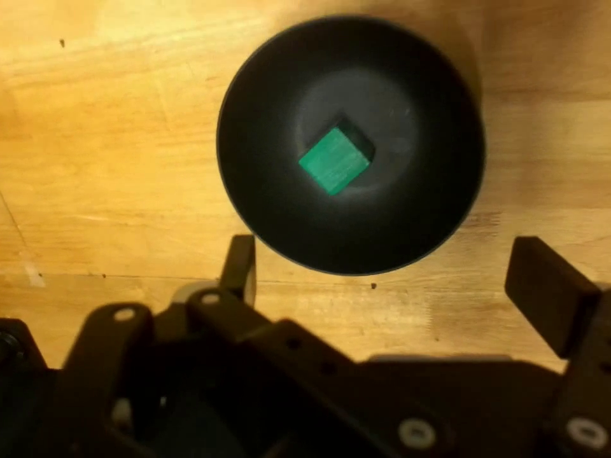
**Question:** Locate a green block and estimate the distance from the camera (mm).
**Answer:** 335,161, 343mm

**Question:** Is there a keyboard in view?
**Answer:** No

